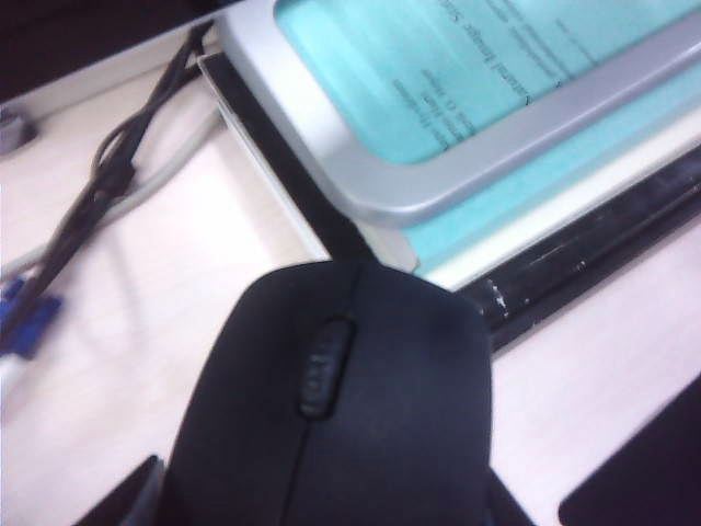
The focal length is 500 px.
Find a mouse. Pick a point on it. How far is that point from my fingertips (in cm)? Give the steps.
Where the fingertips would meet: pixel (311, 463), depth: about 9.5 cm
Mouse: pixel (340, 411), depth: about 8.6 cm
Ahead = object depth - fingertip depth = 8.6 - 9.5 = -0.9 cm
Right of the fingertips: about 0.6 cm
Down from the fingertips: about -1.2 cm
Straight-line distance = sqrt(ahead^2 + right^2 + down^2) = sqrt((-0.9)^2 + 0.6^2 + (-1.2)^2) = 1.6 cm
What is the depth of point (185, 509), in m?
0.09
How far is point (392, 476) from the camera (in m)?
0.08
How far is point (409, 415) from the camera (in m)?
0.09
